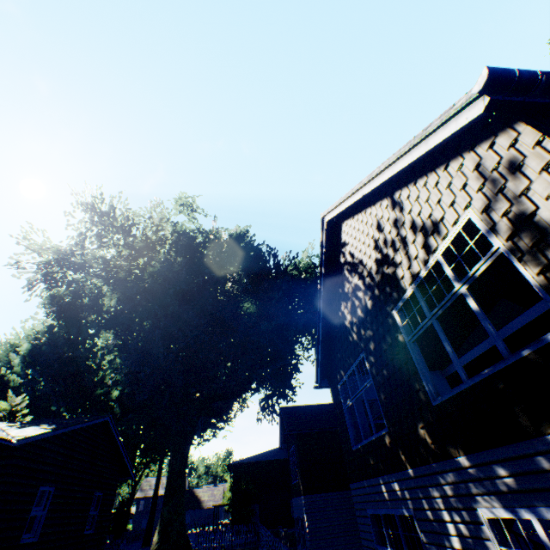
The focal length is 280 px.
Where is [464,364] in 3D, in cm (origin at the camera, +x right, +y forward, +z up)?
(742, 1077, -352)

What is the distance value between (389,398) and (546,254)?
15.4 feet

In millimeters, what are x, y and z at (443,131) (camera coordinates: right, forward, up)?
(2550, 4152, 2173)

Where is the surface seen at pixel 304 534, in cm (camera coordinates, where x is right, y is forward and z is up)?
(176, 1634, -1540)

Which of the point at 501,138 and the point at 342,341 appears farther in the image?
the point at 342,341

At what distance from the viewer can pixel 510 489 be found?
3633 millimetres

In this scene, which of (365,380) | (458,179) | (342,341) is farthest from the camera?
(365,380)

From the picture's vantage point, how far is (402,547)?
650cm

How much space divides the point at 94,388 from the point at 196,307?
28.8ft

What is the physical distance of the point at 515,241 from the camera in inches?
138

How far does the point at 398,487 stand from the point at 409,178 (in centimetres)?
689

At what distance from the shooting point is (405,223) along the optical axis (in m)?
5.86

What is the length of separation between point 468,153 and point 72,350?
2367 cm

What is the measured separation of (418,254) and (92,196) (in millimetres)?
27643

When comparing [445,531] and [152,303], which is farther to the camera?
[152,303]

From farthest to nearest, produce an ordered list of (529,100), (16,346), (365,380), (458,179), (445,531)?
(16,346) → (365,380) → (445,531) → (458,179) → (529,100)

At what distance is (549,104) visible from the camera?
11.5ft

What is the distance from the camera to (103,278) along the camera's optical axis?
2058cm

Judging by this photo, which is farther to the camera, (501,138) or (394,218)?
(394,218)

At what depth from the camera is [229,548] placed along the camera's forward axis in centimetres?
2059

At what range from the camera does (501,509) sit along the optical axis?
3744 mm

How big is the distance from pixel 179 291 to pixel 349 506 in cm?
1995

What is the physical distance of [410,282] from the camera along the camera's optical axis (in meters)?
5.71
